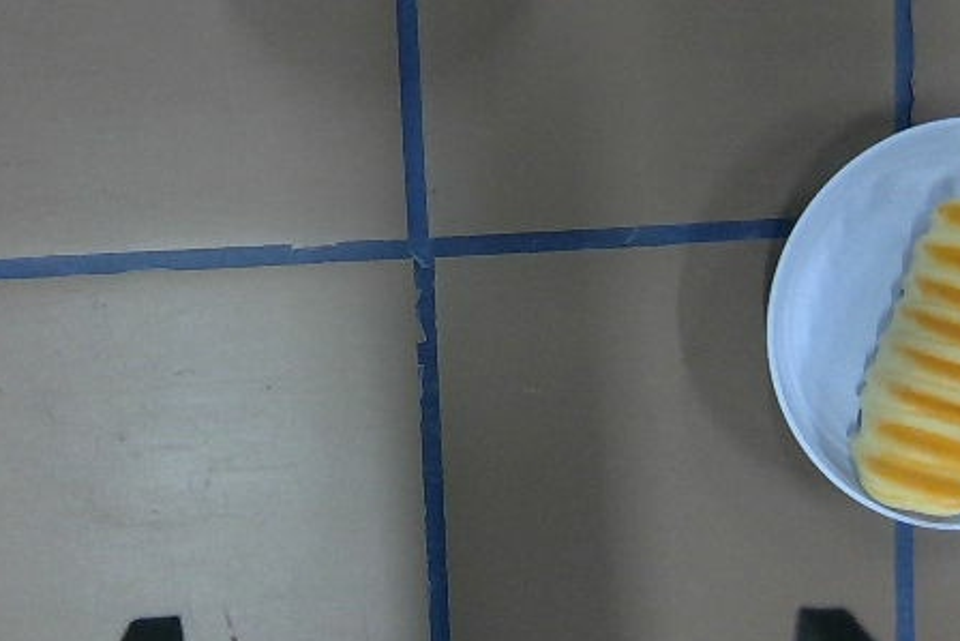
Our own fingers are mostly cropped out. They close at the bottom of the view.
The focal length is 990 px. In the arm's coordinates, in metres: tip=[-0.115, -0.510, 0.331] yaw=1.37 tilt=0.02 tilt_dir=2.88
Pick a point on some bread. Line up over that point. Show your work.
Bread: pixel (956, 386)
Where the gripper would land: (431, 335)
Error right in the picture ≈ 0.247 m
Error up in the picture ≈ -0.022 m
Picture right, in the arm's axes = (cos(yaw), sin(yaw)) = (cos(1.37), sin(1.37)) = (0.199, 0.980)
Picture up, in the arm's axes = (-sin(yaw), cos(yaw)) = (-0.980, 0.199)
Move = error right * picture right + error up * picture up = 0.247 * (0.199, 0.980) + (-0.022) * (-0.980, 0.199) = (0.071, 0.238) m
Target = tip + move = (-0.115, -0.510) + (0.071, 0.238) = (-0.044, -0.272) m
Length of the move = sqrt(0.071^2 + 0.238^2) = 0.248 m
Already lined up (within 0.02 m)? 0.248 >= 0.02, so no
